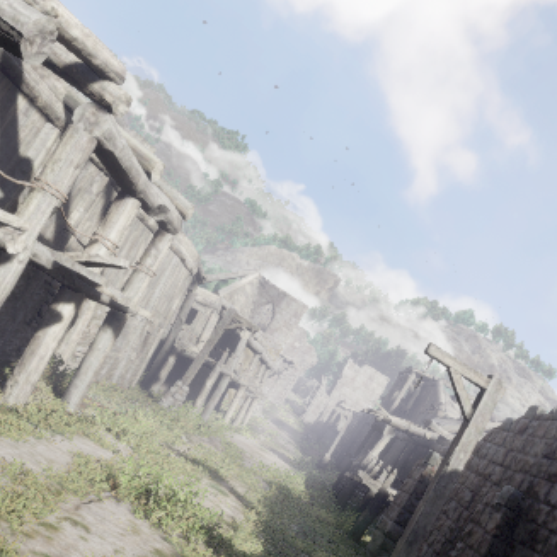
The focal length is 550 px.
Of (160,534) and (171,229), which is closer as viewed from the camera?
(160,534)

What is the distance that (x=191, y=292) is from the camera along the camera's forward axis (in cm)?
2476

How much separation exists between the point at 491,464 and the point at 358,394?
203 feet

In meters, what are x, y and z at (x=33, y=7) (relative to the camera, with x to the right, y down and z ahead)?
(-2.71, -3.02, 6.89)

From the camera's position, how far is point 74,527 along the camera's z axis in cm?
624

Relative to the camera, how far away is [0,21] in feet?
21.5

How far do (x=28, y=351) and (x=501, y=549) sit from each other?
30.5 ft

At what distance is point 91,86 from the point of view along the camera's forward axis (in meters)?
9.04

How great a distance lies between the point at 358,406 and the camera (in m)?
72.1

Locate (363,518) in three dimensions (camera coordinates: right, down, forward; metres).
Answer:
(2.86, 7.99, 17.16)

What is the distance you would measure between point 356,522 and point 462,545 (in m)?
7.44

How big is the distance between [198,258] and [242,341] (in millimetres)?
7426

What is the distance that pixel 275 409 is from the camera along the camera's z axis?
217ft

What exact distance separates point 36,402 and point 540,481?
31.7 ft

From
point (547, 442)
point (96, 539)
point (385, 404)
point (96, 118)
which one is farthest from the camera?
point (385, 404)

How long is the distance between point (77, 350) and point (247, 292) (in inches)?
717

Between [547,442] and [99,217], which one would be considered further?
[99,217]

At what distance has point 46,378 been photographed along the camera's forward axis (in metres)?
13.7

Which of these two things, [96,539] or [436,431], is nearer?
[96,539]

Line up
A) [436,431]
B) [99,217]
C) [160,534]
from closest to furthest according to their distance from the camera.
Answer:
[160,534] → [99,217] → [436,431]

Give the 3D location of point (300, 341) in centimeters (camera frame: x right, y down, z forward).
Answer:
(339, 890, 7378)

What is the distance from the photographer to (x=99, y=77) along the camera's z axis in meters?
9.10

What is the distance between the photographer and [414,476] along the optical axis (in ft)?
50.3
